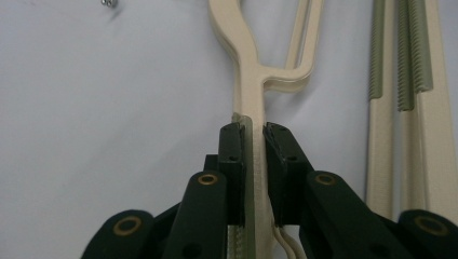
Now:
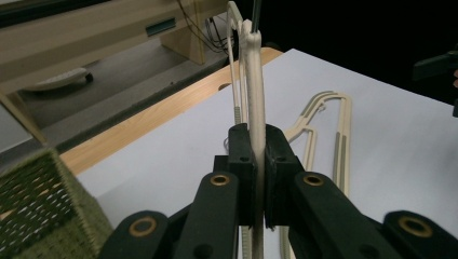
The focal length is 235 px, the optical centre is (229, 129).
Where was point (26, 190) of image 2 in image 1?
out of view
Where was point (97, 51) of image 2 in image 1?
out of view
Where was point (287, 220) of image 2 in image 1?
on the gripper
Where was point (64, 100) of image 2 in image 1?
out of view
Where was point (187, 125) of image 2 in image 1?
out of view
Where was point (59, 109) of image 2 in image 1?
out of view
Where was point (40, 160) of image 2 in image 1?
out of view
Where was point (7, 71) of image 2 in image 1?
out of view
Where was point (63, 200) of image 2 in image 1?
out of view
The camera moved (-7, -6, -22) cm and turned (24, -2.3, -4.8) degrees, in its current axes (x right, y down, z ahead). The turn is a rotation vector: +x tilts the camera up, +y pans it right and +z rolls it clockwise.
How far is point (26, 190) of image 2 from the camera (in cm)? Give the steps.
Same point in image 1: out of view, so can't triangulate
Depth by eye: about 28.1 cm
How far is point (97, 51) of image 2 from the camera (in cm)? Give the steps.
Same point in image 1: out of view, so can't triangulate
Depth by eye: about 131.0 cm
